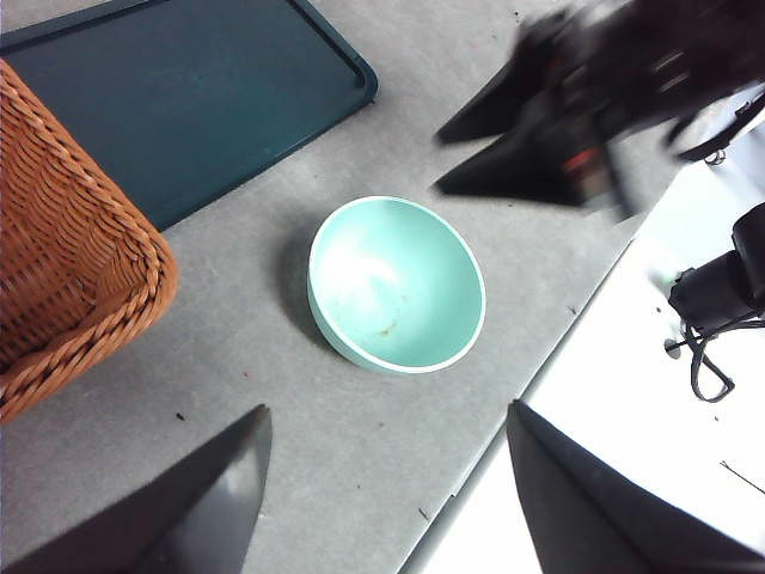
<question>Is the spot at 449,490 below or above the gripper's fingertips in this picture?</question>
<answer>below</answer>
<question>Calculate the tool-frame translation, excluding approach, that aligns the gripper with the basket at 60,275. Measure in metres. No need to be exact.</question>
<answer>left: 0.18m, then down: 0.03m</answer>
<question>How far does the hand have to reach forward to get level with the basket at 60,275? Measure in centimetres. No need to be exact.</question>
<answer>18cm</answer>
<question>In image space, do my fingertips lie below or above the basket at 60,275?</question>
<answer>below</answer>
